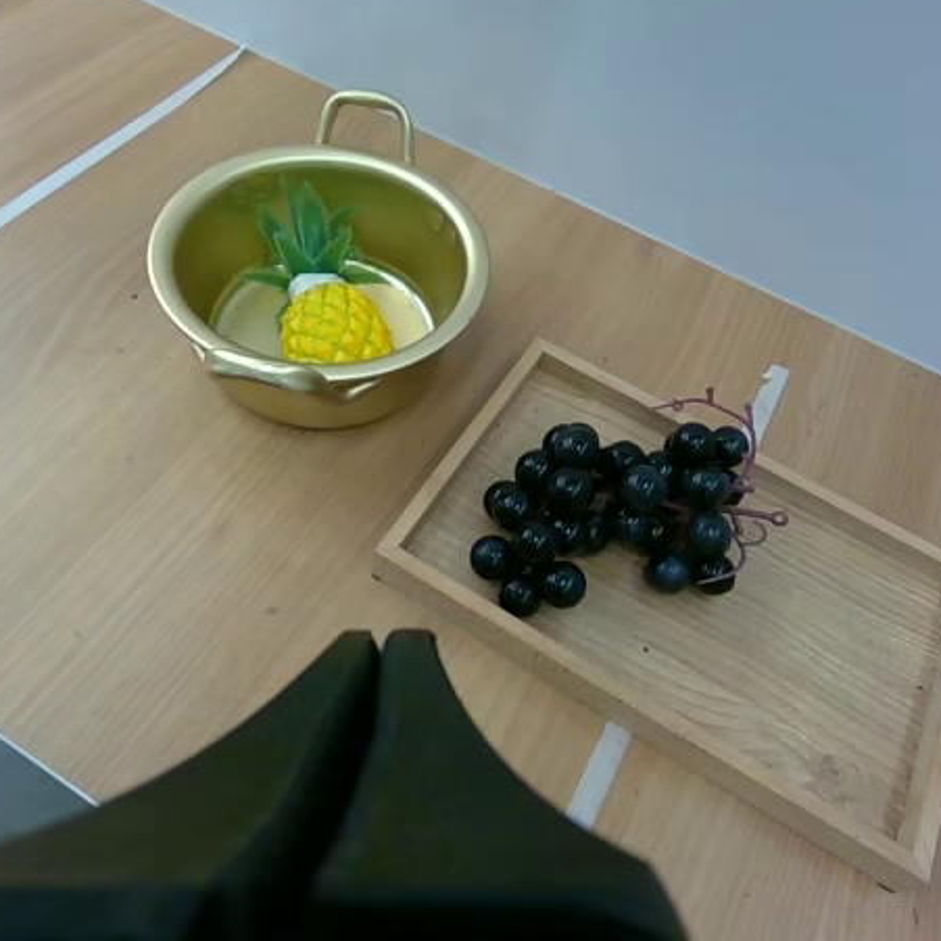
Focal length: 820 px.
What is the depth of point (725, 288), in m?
0.52
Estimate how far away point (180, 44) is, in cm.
59.8
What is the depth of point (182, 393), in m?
0.43
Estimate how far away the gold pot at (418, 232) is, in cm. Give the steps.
True size ≈ 15.8 cm
Opposite edges: (249, 155), (407, 401)
Apparent size = √((407 - 249)² + (401 - 155)²) = 292 px
Depth = focal length · true size / apparent size = 820 · 15.8 / 292 = 44.4 cm
